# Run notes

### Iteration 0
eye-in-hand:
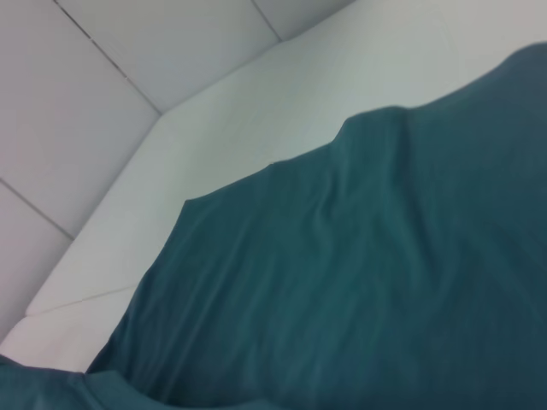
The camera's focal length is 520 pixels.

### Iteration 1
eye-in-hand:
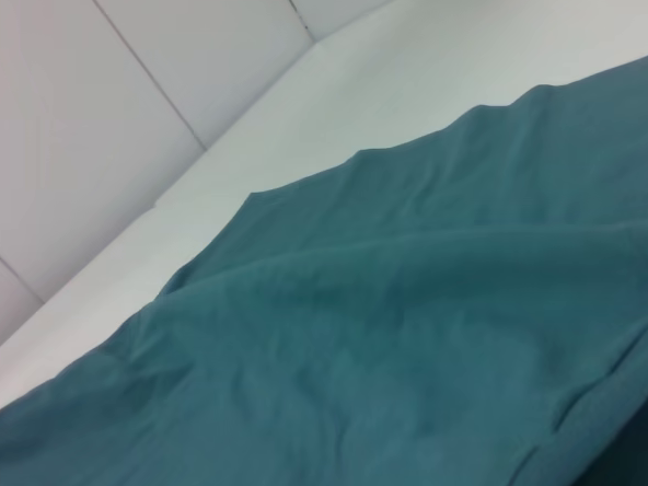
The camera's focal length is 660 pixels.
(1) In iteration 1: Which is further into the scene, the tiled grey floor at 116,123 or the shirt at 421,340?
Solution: The tiled grey floor
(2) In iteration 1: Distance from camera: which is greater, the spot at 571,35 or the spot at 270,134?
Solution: The spot at 270,134

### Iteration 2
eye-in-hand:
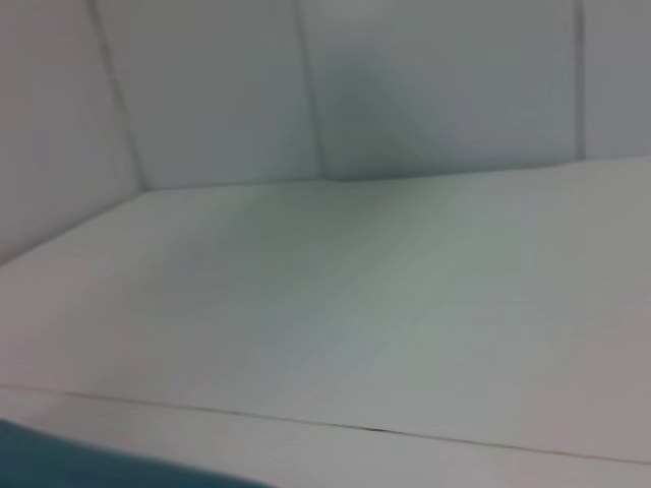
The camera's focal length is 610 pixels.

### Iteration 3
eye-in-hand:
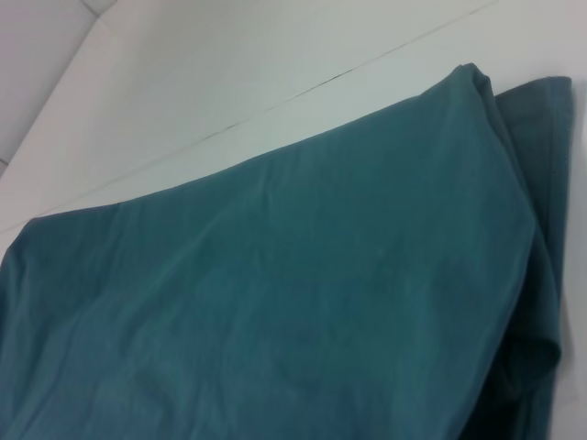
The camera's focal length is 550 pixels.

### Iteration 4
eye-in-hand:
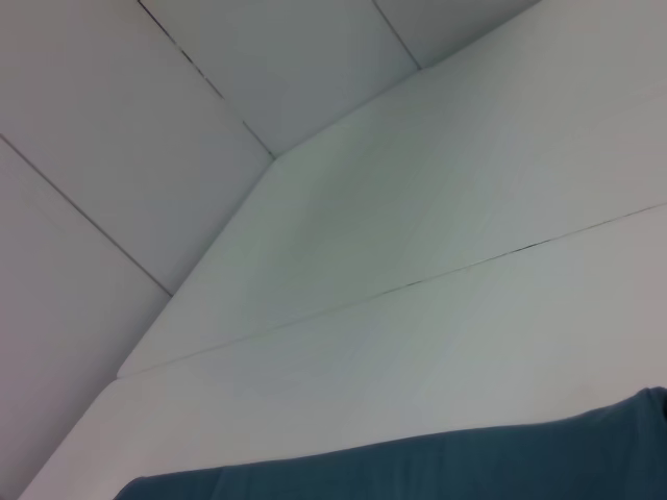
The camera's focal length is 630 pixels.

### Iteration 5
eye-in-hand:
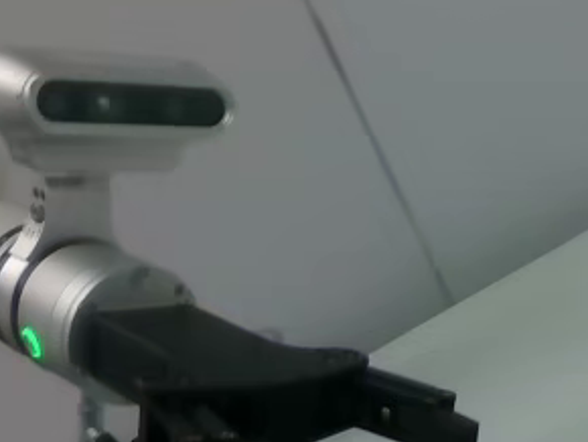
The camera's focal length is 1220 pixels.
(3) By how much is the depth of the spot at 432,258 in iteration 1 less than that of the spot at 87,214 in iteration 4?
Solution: 65.8 centimetres
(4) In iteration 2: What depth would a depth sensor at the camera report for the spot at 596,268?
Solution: Approximately 58.2 centimetres
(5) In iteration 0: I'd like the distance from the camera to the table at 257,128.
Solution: Approximately 84.5 centimetres
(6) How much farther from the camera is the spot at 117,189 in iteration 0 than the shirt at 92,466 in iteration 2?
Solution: 67.4 centimetres
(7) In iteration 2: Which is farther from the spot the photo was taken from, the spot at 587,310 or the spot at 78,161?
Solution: The spot at 78,161
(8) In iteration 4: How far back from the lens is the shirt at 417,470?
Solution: Approximately 35.9 centimetres
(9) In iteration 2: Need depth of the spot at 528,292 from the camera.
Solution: Approximately 56.9 centimetres
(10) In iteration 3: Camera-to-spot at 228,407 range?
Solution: Approximately 28.6 centimetres
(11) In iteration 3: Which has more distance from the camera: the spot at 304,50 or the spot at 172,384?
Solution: The spot at 304,50
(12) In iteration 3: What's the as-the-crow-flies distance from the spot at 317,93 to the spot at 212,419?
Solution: Approximately 28.6 centimetres
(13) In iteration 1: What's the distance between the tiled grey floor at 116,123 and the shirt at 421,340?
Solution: Approximately 92.3 centimetres
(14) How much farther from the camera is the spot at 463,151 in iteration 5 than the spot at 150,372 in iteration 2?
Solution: 40.7 centimetres
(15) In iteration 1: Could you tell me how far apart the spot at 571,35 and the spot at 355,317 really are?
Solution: Approximately 39.5 centimetres
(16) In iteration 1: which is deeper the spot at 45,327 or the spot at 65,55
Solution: The spot at 65,55
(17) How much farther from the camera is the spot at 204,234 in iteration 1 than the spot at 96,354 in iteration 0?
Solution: 16.1 centimetres
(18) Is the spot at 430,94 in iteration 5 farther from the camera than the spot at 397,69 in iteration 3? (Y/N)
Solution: Y
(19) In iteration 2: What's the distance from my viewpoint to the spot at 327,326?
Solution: Approximately 58.3 centimetres
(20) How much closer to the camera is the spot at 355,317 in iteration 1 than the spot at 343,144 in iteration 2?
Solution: 62.4 centimetres
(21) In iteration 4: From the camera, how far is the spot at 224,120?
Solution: Approximately 128.0 centimetres
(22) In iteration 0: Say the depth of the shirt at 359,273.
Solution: Approximately 44.0 centimetres
